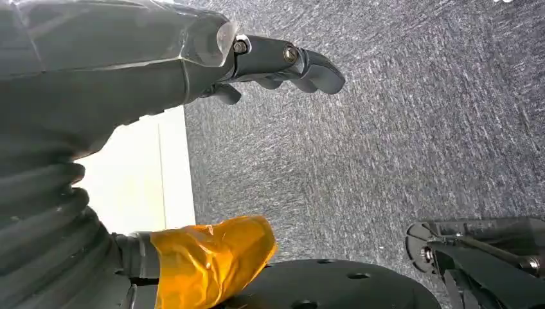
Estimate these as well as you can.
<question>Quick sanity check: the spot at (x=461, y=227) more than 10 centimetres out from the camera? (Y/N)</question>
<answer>Y</answer>
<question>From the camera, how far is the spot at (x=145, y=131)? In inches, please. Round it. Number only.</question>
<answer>23</answer>
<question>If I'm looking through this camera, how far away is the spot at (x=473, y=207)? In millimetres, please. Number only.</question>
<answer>282</answer>
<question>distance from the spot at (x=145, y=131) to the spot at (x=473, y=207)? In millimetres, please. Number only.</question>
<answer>570</answer>
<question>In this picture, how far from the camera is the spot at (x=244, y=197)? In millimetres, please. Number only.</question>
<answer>512</answer>
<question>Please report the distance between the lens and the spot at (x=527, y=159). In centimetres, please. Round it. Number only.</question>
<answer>25</answer>
